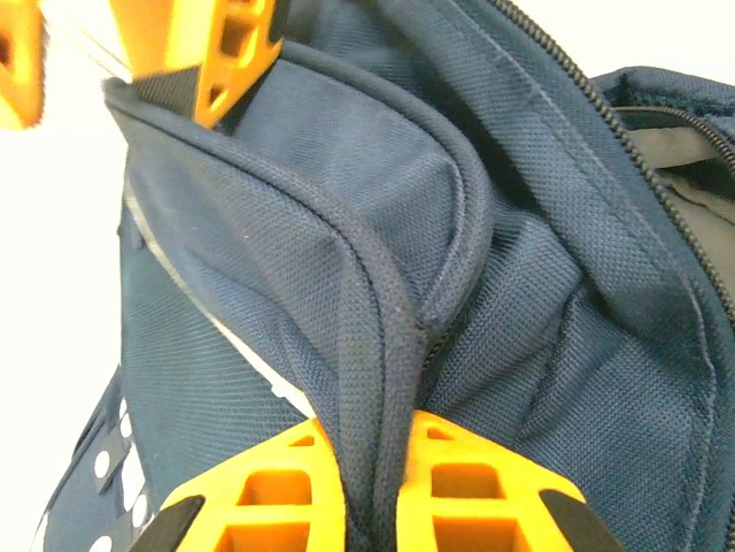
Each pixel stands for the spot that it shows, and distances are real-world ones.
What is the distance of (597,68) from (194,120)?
273 mm

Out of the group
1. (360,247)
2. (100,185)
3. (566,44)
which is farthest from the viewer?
(100,185)

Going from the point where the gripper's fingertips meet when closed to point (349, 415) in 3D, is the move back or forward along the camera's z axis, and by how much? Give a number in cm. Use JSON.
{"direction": "back", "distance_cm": 2.1}

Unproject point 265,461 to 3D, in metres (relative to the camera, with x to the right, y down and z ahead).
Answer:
(-0.016, 0.030, 0.072)

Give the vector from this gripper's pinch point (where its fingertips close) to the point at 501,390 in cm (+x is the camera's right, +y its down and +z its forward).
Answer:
(3.3, -0.6, 1.5)

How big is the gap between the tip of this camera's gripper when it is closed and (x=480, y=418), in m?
0.03

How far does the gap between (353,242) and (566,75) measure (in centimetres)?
6.4

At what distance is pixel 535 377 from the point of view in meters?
0.11

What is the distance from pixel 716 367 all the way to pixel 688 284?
0.077 ft

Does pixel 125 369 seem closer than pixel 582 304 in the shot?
No

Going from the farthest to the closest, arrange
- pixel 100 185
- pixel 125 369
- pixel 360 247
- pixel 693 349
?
pixel 100 185 → pixel 125 369 → pixel 693 349 → pixel 360 247

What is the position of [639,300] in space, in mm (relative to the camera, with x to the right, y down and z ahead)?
(66, 7, 106)

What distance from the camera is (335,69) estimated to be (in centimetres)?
12.3

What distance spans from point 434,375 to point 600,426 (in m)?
0.05

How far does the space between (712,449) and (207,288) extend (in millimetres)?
131

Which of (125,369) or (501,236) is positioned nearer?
(501,236)

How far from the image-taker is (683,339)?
0.11 m

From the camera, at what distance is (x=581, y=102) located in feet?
0.33

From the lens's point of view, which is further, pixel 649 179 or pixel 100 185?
pixel 100 185

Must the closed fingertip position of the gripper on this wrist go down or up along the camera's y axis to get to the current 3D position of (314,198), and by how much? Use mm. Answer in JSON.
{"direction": "up", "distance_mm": 49}

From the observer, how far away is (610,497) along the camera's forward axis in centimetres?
11.1

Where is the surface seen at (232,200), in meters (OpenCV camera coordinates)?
(-0.029, -0.016, 0.098)

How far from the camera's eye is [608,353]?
11.6 cm

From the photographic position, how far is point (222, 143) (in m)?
0.10

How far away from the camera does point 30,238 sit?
536mm

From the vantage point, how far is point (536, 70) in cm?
10.1
